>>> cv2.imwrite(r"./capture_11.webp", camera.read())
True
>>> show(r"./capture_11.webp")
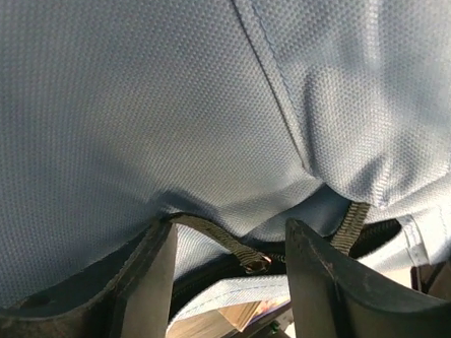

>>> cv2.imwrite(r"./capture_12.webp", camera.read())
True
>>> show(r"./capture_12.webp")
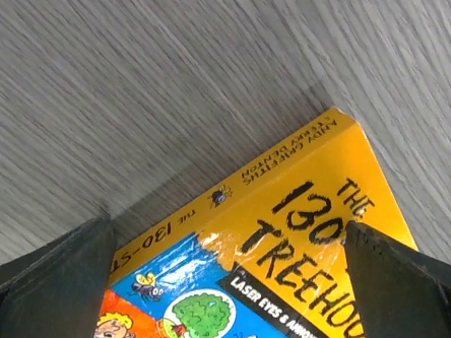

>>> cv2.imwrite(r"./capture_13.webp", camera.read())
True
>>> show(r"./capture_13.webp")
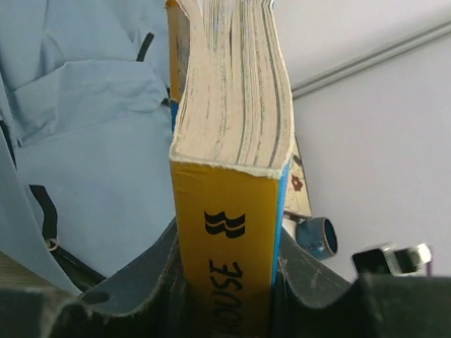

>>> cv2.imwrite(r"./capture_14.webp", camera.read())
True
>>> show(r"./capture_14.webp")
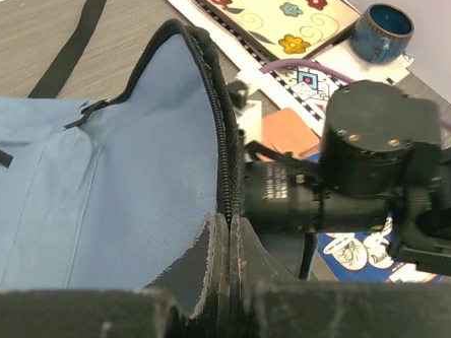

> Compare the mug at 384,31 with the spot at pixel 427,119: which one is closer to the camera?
The spot at pixel 427,119
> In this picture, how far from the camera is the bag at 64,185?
0.392 m
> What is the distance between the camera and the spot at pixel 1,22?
0.547 m
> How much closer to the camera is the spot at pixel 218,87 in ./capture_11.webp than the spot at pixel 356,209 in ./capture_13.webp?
0.733 m
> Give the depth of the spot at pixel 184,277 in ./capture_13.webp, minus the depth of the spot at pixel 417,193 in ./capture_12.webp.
-0.085 m
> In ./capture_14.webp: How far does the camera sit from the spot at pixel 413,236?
0.265 m
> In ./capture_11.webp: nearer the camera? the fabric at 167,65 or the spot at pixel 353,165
The fabric at 167,65
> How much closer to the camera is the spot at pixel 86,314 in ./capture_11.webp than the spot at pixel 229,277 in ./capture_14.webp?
0.027 m
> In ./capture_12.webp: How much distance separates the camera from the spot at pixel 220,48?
0.133 m
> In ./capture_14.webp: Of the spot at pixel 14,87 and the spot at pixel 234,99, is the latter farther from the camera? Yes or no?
No
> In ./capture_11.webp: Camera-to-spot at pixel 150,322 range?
0.104 m
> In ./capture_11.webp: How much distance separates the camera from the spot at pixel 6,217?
0.112 m
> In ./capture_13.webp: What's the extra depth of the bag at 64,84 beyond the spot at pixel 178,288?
0.267 m
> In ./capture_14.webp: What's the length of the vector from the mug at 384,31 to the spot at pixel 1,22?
0.538 m
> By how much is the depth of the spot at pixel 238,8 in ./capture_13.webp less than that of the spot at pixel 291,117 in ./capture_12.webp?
0.052 m
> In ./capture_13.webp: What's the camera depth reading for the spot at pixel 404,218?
0.777 m
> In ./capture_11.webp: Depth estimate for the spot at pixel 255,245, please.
0.167 m
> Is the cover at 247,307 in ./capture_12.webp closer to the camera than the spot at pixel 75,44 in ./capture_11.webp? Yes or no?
No
